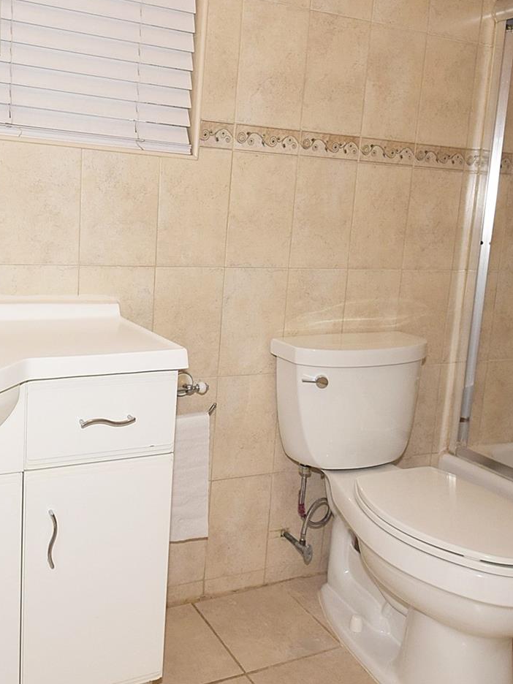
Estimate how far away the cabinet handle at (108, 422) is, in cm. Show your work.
Endpoints: (79, 424), (136, 420)
True span ≈ 11.0 cm
Span in pixels = √((136 - 79)² + (424 - 420)²) = 57 px
Focal length ≈ 620 px
Depth = focal length · true span / span in pixels = 620 · 11.0 / 57 = 119.6 cm
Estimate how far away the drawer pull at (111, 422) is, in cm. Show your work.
Endpoints: (79, 424), (136, 420)
True span ≈ 11.0 cm
Span in pixels = √((136 - 79)² + (424 - 420)²) = 57 px
Depth = focal length · true span / span in pixels = 620 · 11.0 / 57 = 119.6 cm
